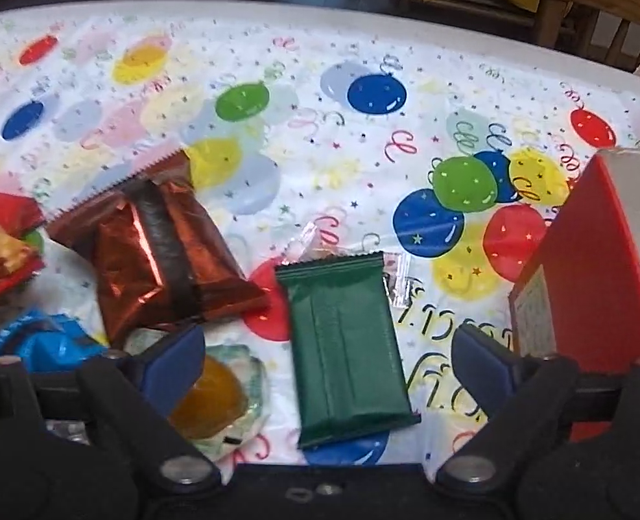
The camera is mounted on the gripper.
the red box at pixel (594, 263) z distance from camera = 16 cm.
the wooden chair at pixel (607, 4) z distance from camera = 56 cm.
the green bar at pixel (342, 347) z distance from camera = 22 cm.
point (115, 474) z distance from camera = 5 cm.
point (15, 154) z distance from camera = 30 cm.
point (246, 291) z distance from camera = 23 cm.
